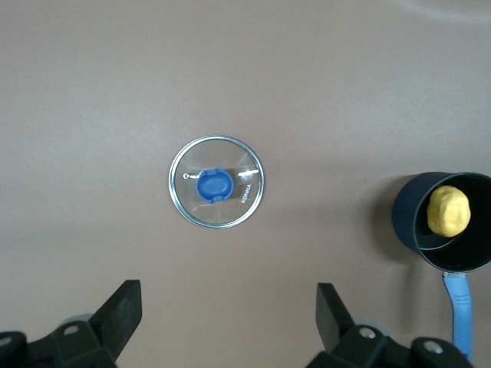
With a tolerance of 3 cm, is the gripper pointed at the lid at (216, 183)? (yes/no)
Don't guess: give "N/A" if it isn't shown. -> No.
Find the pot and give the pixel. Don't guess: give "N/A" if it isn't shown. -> (411, 215)
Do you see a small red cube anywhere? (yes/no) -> No.
